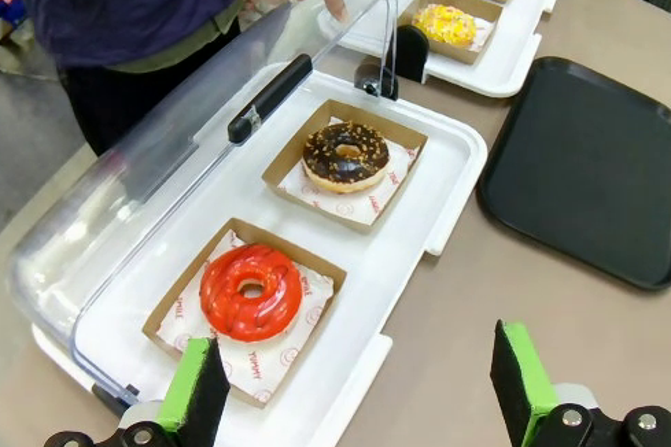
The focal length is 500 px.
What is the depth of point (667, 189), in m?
0.537
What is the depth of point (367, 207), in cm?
51.8
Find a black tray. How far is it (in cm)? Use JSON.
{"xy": [586, 170], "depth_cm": 55.6}
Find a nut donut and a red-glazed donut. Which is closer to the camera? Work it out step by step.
Nut donut: pixel (345, 156), depth ≈ 53.1 cm
Red-glazed donut: pixel (239, 316), depth ≈ 40.8 cm
Depths: 40.8 < 53.1
Closer: red-glazed donut
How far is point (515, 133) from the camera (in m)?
0.593
